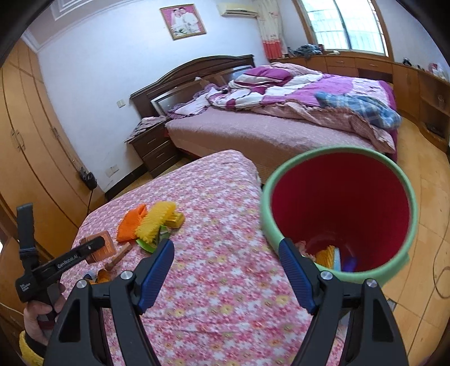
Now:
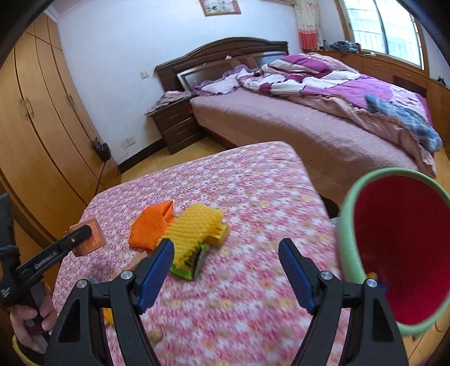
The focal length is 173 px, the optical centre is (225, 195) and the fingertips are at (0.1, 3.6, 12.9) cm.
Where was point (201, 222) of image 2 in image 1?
[162, 212]
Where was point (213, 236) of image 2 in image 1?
[171, 220]
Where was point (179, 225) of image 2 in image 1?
[148, 217]
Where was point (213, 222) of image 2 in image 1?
[170, 210]
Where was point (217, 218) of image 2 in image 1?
[172, 207]
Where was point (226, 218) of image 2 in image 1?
[183, 210]
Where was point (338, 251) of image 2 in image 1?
[262, 218]
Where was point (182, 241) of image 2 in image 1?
[150, 225]
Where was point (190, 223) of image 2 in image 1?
[155, 214]
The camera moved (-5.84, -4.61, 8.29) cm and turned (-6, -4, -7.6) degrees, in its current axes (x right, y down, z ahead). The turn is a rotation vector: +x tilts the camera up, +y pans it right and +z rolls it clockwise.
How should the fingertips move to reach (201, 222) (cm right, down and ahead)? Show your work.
Match in image 1: (162, 212)
Lens distortion: small
Without the rotation = (162, 212) rotated by (6, 4, 7.6) degrees = (175, 186)
Disparity in y = 186 − 222 = -36 px
Pixels from centre = 186 − 195 = -9 px
Depth = (focal length × move down − pixels from centre × move ahead) / disparity = (173 × (-4.61) − (-9) × 8.29) / (-36) = (-797.53 − (-74.61)) / (-36) = -722.92 / (-36) = 20.1 cm
Right of the camera = (x − centre x) × depth / focal length = (201 − 225) × 20.1 / 173 = -2.8 cm
Down from the camera = (y − centre y) × depth / focal length = (222 − 195) × 20.1 / 173 = 3.1 cm
From the fingertips = (right, down, depth) − fingertips = (-2.8, 3.1, 20.1) − (0.1, 3.6, 12.9) = (-2.9, -0.5, 7.2) cm
Would the fingertips close on that exact spot? no
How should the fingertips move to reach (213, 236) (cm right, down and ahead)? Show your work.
Match in image 1: (171, 220)
Lens distortion: small
Without the rotation = (171, 220) rotated by (6, 4, 7.6) degrees = (183, 195)
Disparity in y = 195 − 236 = -41 px
Pixels from centre = 195 − 195 = 0 px
Depth = (focal length × move down − pixels from centre × move ahead) / disparity = (173 × (-4.61) − 0 × 8.29) / (-41) = (-797.53 − 0) / (-41) = -797.53 / (-41) = 19.5 cm
Right of the camera = (x − centre x) × depth / focal length = (213 − 225) × 19.5 / 173 = -1.4 cm
Down from the camera = (y − centre y) × depth / focal length = (236 − 195) × 19.5 / 173 = 4.6 cm
From the fingertips = (right, down, depth) − fingertips = (-1.4, 4.6, 19.5) − (0.1, 3.6, 12.9) = (-1.5, 1.0, 6.6) cm
Would the fingertips close on that exact spot? no
